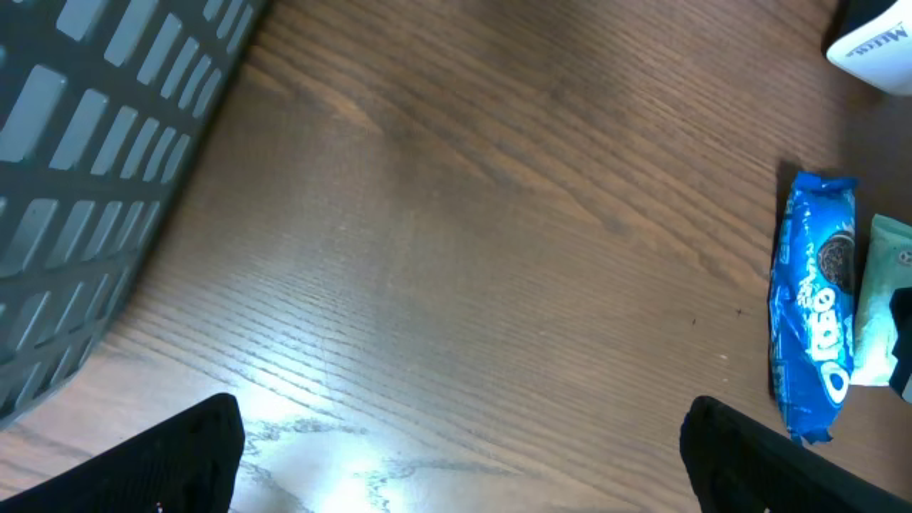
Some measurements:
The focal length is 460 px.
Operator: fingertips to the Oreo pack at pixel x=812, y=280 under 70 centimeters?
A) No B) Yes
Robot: B) Yes
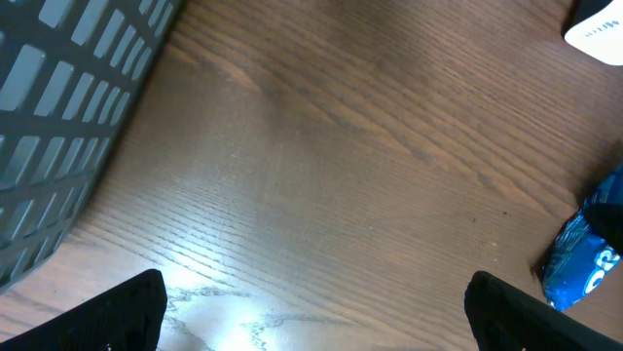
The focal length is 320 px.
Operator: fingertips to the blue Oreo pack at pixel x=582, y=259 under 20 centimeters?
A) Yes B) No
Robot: B) No
